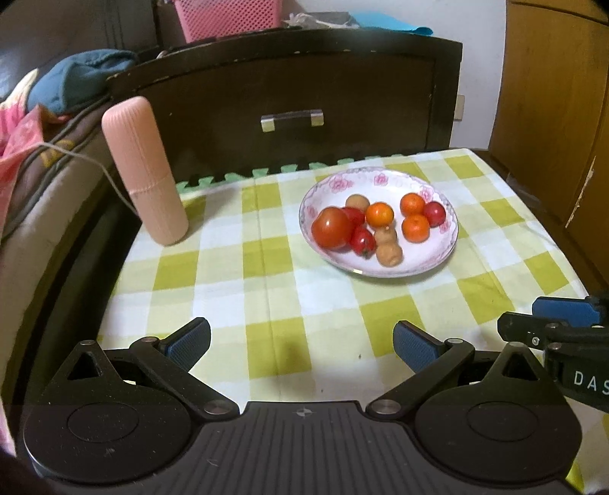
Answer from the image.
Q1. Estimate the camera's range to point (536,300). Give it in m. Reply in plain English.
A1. Point (536,300) sits about 0.151 meters away.

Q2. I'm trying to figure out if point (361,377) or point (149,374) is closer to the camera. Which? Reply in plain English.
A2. Point (149,374) is in front.

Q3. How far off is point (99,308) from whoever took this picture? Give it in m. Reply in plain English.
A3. Looks like 0.282 meters.

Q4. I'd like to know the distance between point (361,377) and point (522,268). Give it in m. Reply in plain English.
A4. Around 0.240 meters.

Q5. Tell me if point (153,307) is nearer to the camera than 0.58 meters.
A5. Yes.

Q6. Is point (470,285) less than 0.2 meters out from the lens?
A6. No.

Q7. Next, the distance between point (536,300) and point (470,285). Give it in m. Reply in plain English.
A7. Roughly 0.122 meters.

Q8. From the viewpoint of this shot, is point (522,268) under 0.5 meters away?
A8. Yes.

